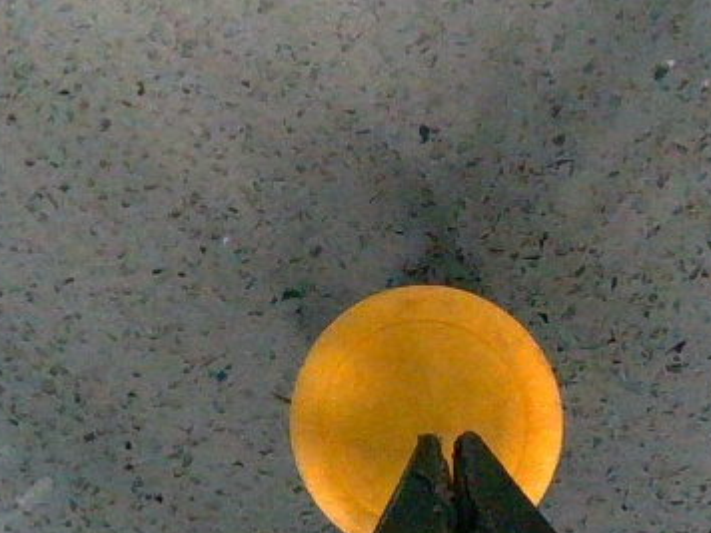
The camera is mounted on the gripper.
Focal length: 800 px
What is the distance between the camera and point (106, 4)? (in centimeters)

Looks like 19.2 cm.

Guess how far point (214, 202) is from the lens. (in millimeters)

184 mm from the camera.

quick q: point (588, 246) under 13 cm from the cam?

No.

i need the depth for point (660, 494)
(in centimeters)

I'd say 16.5 cm.

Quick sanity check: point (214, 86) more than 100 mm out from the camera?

Yes.

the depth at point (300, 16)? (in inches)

Roughly 7.3 in from the viewpoint.

